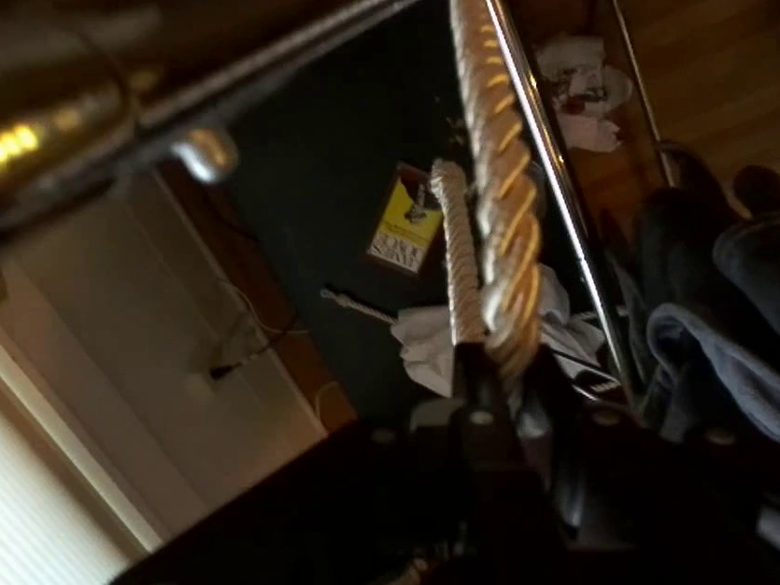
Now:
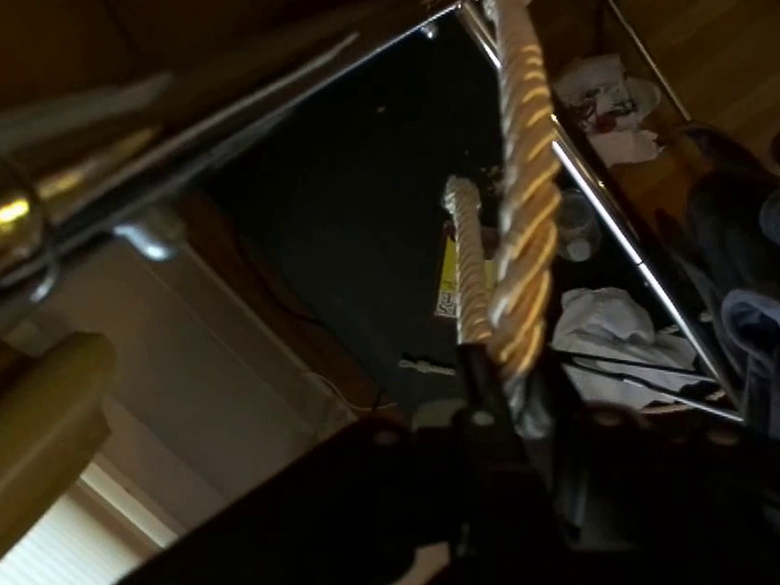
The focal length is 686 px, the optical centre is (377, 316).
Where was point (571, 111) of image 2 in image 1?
[546, 84]
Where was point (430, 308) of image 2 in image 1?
[364, 246]
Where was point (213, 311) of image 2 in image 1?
[141, 198]
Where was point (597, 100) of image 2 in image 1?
[572, 80]
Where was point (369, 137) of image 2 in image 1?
[342, 56]
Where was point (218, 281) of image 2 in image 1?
[152, 169]
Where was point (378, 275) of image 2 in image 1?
[320, 200]
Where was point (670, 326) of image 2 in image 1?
[585, 313]
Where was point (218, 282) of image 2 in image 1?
[151, 170]
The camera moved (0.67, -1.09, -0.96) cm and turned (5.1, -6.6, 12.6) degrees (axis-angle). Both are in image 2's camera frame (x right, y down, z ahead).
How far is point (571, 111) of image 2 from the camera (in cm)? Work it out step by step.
Match in image 1: (546, 84)
Lens distortion: small
Without the rotation = (546, 84) rotated by (-5.1, 6.6, -12.6) degrees = (577, 104)
Parallax in y = 104 - 111 = -7 px, too small to triangulate
Depth ~ 143.9 cm
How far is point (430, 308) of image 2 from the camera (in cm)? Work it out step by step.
Match in image 1: (364, 246)
Lens distortion: small
Without the rotation = (364, 246) rotated by (-5.1, 6.6, -12.6) degrees = (434, 303)
Parallax in y = 303 - 308 = -5 px, too small to triangulate
Depth ~ 122.8 cm
